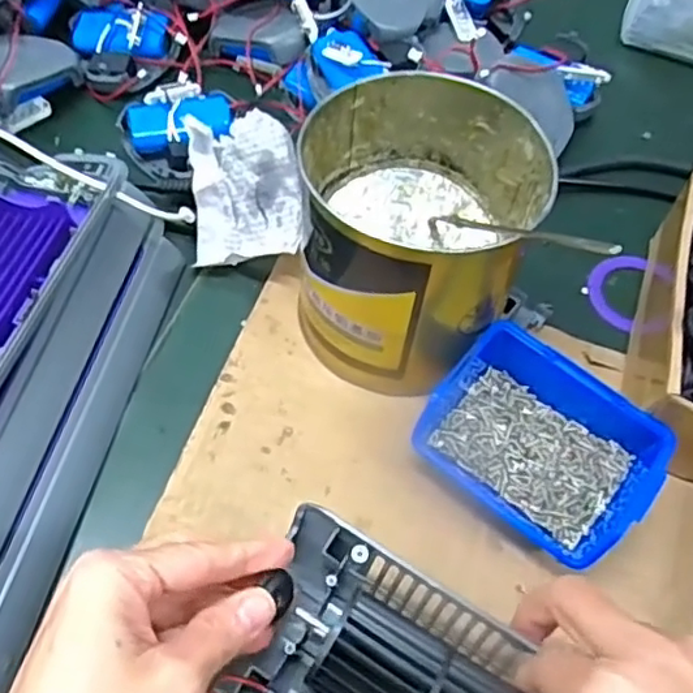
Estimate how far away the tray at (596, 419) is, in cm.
37.7
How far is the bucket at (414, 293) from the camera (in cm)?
39.3
